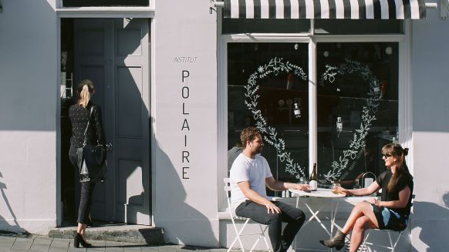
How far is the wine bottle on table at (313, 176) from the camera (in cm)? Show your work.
Opposite edges: (313, 163), (313, 190)
Physical size ≈ 34.5 cm
Size in the image = 190 − 163 = 27 px
Focal length ≈ 790 px
Depth = focal length × physical size ÷ size in the image = 790 × 34.5 ÷ 27 = 1009.4 cm
